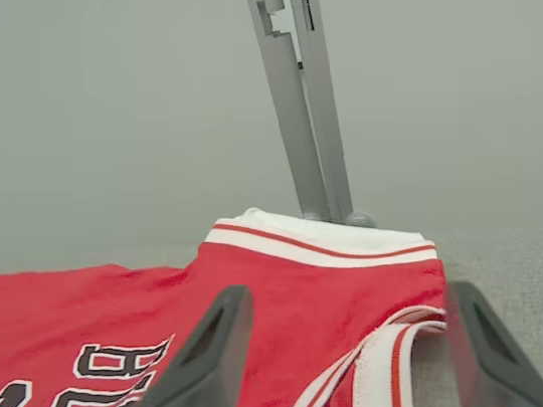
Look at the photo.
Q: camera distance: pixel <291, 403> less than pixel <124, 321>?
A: Yep.
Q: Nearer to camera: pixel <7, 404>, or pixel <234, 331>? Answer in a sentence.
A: Pixel <234, 331> is closer.
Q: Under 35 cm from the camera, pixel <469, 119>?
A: Nope.
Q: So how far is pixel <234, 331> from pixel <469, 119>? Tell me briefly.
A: About 52.7 cm.
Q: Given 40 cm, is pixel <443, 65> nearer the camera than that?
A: Nope.
